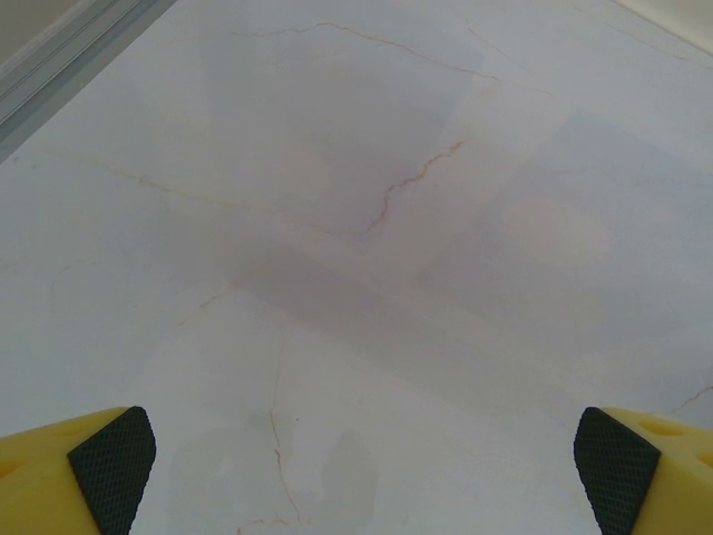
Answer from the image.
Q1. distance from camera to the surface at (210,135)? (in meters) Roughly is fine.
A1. In this image, the depth of the surface at (210,135) is roughly 0.25 m.

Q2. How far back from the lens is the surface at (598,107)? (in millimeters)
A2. The range from the camera to the surface at (598,107) is 325 mm.

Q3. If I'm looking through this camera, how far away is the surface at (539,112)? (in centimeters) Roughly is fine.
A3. The distance from the camera to the surface at (539,112) is 31 cm.

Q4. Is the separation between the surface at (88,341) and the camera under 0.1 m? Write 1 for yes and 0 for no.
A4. 0

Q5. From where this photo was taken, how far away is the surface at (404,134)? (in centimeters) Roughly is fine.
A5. The depth of the surface at (404,134) is 28 cm.

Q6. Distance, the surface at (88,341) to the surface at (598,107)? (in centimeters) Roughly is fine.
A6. Going straight from the surface at (88,341) to the surface at (598,107) covers 36 cm.

